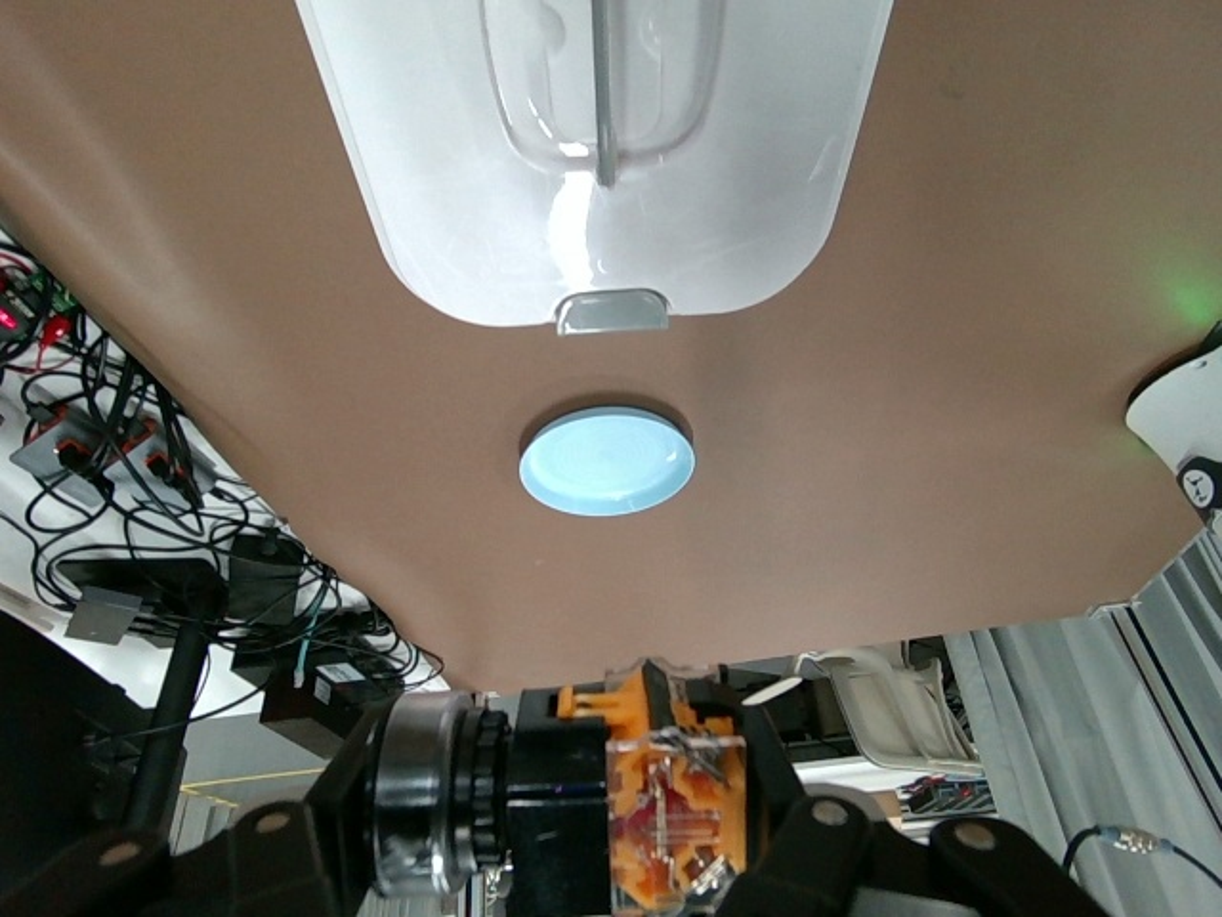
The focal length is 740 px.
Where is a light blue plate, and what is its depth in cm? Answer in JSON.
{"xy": [600, 459], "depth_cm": 80.0}
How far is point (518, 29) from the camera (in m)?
0.296
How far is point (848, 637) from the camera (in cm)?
130.4
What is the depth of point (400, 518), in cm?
87.2
